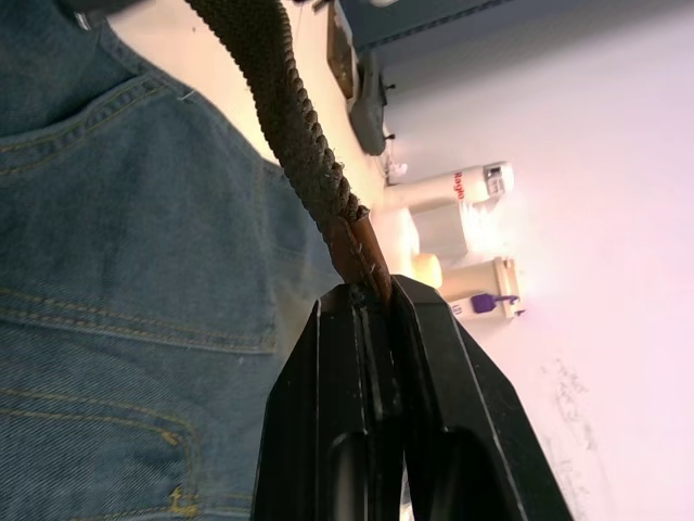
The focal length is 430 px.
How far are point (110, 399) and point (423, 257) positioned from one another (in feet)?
1.606

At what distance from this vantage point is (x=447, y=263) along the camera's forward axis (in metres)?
0.719

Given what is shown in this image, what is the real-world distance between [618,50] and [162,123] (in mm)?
939

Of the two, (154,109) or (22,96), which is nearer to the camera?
(22,96)

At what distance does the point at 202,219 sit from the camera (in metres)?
0.265

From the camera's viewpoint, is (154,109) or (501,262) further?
(501,262)

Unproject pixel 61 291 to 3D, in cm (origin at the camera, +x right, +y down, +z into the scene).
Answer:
(-11.3, 1.4, 16.9)

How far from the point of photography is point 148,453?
19.1 centimetres

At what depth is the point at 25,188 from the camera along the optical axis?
0.163 metres

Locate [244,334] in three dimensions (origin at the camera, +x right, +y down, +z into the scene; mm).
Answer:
(-67, 51, 282)

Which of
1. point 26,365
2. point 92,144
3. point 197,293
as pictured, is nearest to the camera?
point 26,365

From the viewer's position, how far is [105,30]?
213 mm

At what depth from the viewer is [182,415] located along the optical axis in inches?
8.50

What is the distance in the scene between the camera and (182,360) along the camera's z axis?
22.6cm

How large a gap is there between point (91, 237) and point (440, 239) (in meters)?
0.598

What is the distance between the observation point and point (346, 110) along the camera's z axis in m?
0.663

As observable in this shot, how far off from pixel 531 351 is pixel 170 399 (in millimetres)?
557

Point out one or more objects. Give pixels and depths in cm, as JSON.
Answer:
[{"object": "belt", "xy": [326, 195], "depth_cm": 9.0}]
